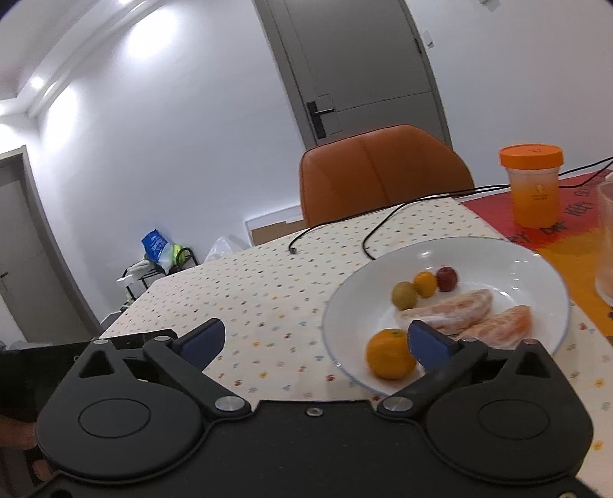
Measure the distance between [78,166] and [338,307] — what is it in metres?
2.562

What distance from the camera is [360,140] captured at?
2.358 feet

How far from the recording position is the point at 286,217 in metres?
1.750

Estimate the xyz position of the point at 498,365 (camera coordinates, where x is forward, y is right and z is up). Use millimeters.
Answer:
(72, 58, -35)

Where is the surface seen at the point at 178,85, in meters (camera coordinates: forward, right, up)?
(1.467, -0.884, 1.085)

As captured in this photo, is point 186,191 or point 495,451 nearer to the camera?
point 495,451

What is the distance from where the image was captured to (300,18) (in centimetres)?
127.5

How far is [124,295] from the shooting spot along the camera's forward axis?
2.135 metres

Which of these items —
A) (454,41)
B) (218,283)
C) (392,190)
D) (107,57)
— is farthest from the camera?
(107,57)

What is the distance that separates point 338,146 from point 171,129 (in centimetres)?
144.3

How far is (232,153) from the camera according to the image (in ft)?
5.391

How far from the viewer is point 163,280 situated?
59.9 centimetres

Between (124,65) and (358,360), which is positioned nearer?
(358,360)

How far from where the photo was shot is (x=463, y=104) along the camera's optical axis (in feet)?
3.849

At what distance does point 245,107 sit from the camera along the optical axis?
60.02 inches

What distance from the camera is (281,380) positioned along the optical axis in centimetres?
23.0

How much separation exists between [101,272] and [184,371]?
2.748 meters

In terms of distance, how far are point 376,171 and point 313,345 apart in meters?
0.557

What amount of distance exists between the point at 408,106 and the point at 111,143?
2068 mm

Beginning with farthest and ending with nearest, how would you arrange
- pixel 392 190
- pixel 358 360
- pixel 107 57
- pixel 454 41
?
pixel 107 57 → pixel 454 41 → pixel 392 190 → pixel 358 360

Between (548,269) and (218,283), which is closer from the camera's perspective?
(548,269)

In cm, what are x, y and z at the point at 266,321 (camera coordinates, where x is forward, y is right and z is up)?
(32.2, -5.7, -7.9)

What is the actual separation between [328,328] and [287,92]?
5.281ft
